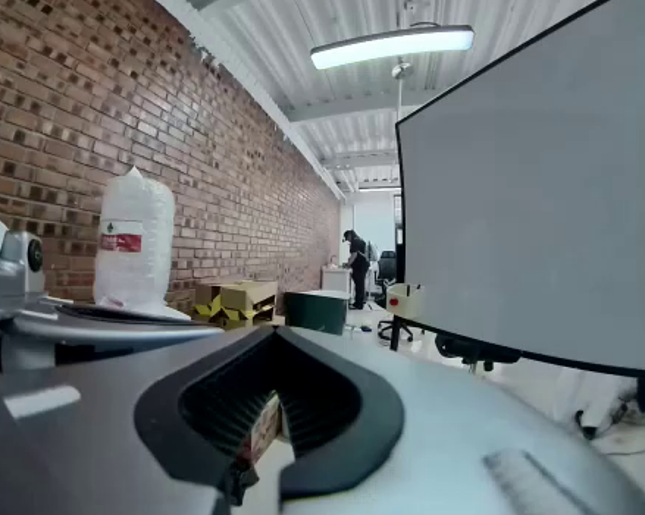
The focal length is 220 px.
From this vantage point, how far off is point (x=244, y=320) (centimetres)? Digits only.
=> 96
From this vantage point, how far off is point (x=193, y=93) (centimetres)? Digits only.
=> 99
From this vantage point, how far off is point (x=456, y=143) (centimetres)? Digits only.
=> 71
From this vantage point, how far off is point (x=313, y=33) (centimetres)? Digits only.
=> 135
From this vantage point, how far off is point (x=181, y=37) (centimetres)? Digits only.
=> 77
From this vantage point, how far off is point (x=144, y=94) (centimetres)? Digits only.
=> 69
